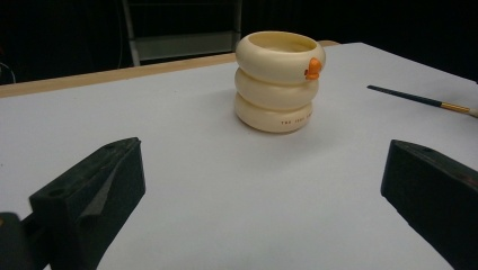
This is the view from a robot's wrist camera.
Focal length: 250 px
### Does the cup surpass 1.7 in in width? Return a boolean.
True

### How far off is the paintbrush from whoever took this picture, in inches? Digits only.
15.5

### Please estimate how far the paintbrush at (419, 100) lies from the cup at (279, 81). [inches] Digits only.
11.3

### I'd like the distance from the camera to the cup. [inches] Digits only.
10.1

